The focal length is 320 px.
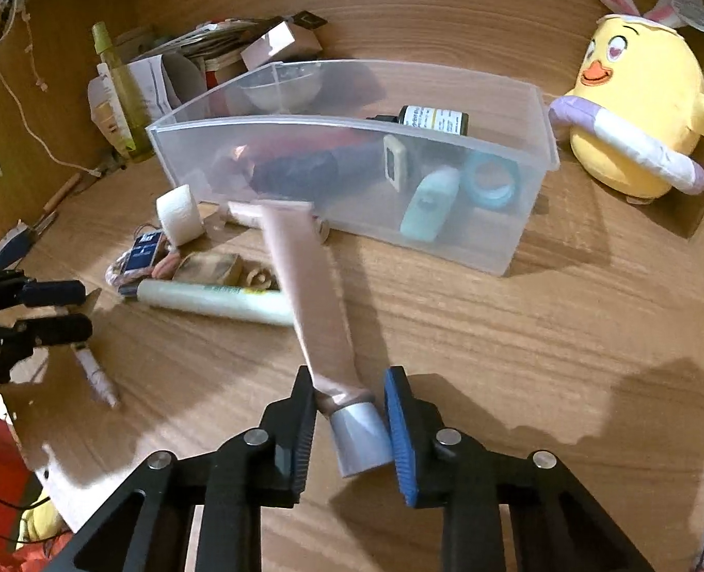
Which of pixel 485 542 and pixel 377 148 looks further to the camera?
pixel 377 148

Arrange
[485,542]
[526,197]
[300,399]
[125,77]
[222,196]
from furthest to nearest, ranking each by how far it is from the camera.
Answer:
[125,77] → [222,196] → [526,197] → [300,399] → [485,542]

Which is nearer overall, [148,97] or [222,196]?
[222,196]

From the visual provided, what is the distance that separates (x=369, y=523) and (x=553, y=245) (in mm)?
184

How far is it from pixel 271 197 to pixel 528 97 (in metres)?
0.218

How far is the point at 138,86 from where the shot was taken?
0.275 metres

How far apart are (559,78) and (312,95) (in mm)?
279

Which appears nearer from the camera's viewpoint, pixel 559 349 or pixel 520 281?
pixel 559 349

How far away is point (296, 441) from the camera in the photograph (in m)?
0.075

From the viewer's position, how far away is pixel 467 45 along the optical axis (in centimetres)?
26.8

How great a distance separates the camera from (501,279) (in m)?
0.160

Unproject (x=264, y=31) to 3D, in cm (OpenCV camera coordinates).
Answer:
(-9.9, -29.4, 27.1)

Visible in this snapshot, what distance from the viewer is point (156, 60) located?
0.233m

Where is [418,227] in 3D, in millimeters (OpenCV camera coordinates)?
(35, -31, 162)

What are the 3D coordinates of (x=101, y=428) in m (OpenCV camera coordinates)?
(-0.134, 0.075, 0.118)

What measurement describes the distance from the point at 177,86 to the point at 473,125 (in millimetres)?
318

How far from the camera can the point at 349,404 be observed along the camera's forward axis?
0.105 m

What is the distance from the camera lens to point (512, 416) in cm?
11.3

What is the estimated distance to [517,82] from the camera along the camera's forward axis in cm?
19.2

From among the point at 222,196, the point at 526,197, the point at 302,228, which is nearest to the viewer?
the point at 526,197

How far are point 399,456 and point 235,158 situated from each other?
0.596 ft

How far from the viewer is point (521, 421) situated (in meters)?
0.110

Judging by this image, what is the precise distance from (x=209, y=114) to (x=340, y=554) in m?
0.304
